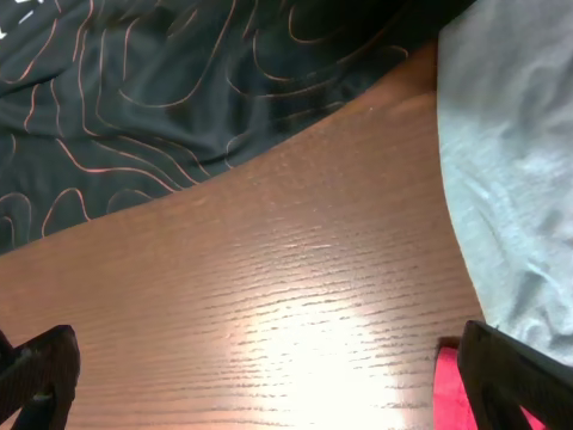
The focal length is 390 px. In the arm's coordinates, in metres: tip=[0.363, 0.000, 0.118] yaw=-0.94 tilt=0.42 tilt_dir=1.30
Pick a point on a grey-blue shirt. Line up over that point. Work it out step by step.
Grey-blue shirt: pixel (543, 157)
Going straight down, the gripper lands at: (326, 253)
Gap right in the image ≈ 0.102 m
Gap up in the image ≈ 0.053 m
Image right, in the arm's axes = (cos(yaw), sin(yaw)) = (cos(-0.94), sin(-0.94)) = (0.590, -0.808)
Image up, in the arm's axes = (-sin(yaw), cos(yaw)) = (0.808, 0.590)
Move = gap right × image right + gap up × image up = 0.102 × (0.590, -0.808) + 0.053 × (0.808, 0.590) = (0.103, -0.051) m
Target = tip + move = (0.363, 0.000) + (0.103, -0.051) = (0.466, -0.051) m
Distance to move = √(0.103² + (-0.051)²) = 0.115 m
Already lined up (within 0.02 m)? 0.115 ≥ 0.02, so no
